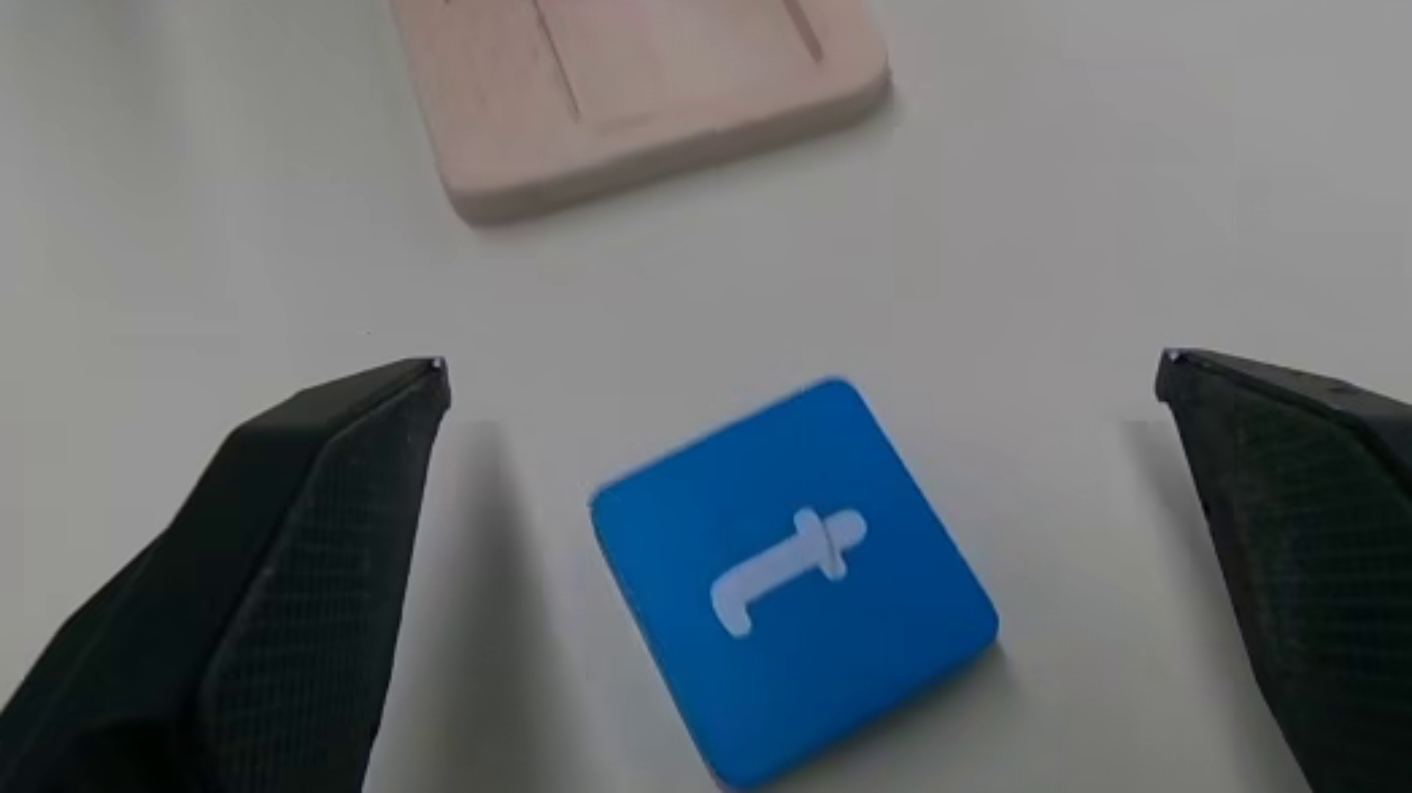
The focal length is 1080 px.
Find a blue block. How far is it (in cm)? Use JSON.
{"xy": [803, 594], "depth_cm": 10.6}
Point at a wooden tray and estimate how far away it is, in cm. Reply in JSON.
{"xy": [627, 63], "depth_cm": 15.0}
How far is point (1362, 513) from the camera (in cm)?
7.3
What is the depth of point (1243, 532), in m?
0.090
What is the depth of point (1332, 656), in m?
0.076
